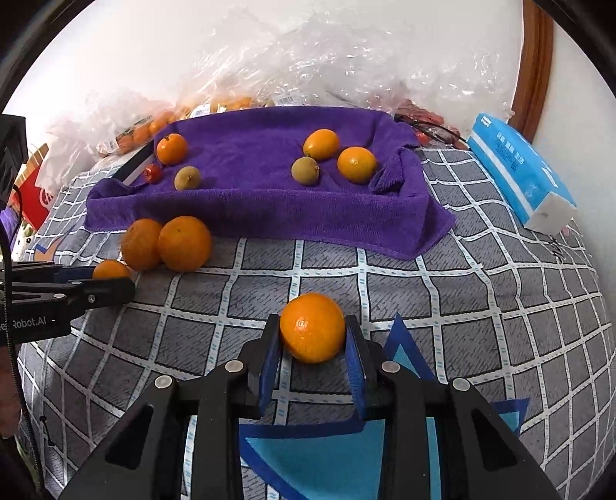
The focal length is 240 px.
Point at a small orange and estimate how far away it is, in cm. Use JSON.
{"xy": [313, 329], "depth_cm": 9.9}
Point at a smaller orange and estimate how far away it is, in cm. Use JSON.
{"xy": [322, 144], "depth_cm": 21.1}
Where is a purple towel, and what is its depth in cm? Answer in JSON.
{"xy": [245, 153], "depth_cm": 24.7}
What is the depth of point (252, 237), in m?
0.168
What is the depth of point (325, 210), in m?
0.145
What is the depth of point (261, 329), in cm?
12.7
